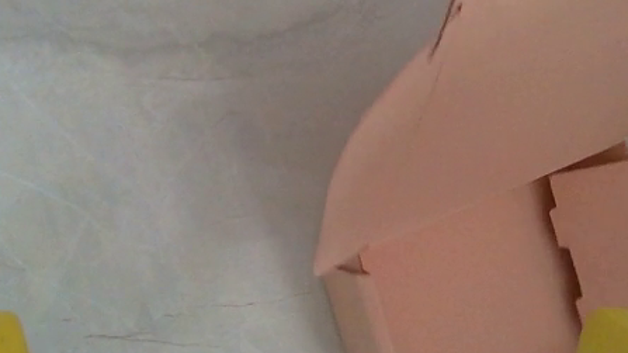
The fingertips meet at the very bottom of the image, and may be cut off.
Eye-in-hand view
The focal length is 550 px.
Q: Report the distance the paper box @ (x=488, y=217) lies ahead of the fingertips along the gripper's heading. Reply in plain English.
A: 0.15 metres more.
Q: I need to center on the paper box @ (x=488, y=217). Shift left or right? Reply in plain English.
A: For the paper box @ (x=488, y=217), it's right.
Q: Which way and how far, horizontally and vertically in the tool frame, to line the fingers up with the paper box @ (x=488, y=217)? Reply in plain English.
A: Move 0.09 metres to the right and 0.08 metres down.
